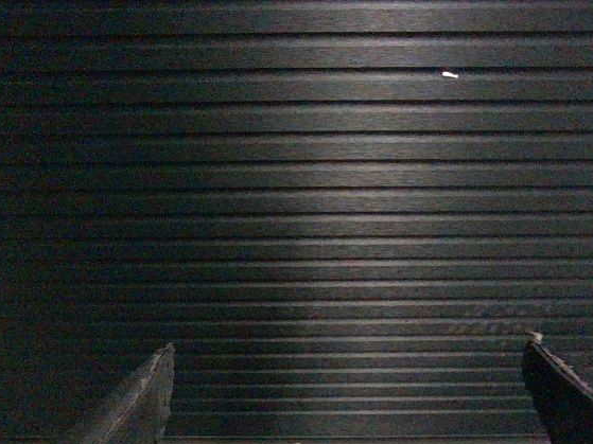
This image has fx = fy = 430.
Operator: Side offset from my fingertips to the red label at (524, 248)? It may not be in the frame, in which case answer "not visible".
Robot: not visible
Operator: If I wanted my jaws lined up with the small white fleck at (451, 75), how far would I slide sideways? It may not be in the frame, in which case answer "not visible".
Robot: Right by 9.1 cm.
